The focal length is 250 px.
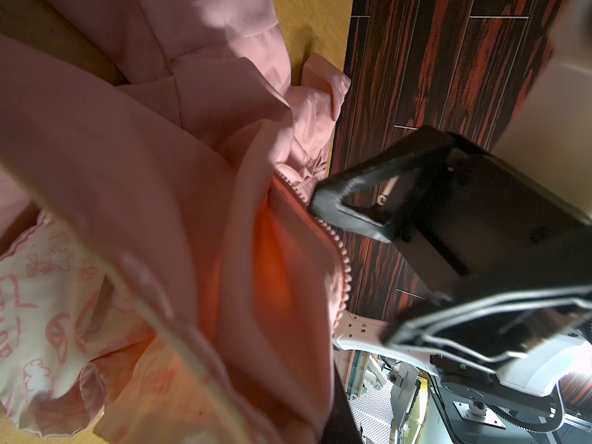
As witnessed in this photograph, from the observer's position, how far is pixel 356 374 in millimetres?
922

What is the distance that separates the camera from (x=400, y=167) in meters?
0.11

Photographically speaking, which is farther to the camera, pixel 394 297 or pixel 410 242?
pixel 394 297

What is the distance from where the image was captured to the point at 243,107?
187mm

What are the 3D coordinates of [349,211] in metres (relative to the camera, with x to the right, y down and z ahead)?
(0.026, -0.005, 0.119)

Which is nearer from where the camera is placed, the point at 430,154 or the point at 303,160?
the point at 430,154

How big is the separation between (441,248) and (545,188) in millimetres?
50

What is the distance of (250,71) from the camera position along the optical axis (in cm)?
18.0

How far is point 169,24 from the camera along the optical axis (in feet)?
0.57

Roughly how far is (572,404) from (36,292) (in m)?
1.17

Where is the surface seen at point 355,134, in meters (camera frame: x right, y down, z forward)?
(0.174, -0.233, 0.703)

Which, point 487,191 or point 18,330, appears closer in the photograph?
point 487,191

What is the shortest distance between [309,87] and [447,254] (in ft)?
1.07

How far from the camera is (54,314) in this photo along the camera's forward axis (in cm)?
17.6

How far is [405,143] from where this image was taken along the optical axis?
0.12m

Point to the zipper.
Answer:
[344,262]

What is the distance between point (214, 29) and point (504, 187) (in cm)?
22.4

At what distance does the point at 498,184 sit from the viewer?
0.357ft
